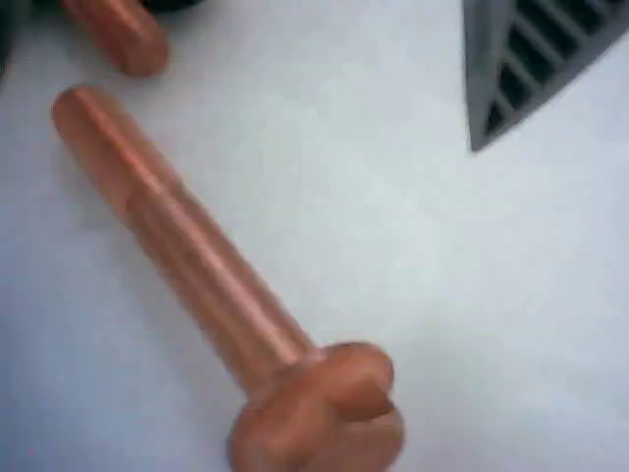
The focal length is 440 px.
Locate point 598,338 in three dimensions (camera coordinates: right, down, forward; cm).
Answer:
(10.8, 3.9, 16.9)

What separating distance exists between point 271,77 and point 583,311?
0.140 meters

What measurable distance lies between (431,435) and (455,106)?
0.152 meters

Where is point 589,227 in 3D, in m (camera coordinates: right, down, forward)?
(0.092, -0.003, 0.149)

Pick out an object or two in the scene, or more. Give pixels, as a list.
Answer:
- lone bolt [187,246]

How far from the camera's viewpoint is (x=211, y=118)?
0.506 ft

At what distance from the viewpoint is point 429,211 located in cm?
15.6

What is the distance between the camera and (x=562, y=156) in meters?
0.140

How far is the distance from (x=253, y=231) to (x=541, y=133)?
10.5cm

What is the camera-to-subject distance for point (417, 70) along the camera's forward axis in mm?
136

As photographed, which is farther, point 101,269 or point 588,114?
point 101,269

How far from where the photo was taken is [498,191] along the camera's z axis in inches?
5.86

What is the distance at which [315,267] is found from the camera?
0.177m

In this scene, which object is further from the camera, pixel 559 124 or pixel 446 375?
pixel 446 375

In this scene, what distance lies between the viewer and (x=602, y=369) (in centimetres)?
17.6

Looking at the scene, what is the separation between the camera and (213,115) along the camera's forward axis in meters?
0.154

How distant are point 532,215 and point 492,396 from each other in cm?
8.7
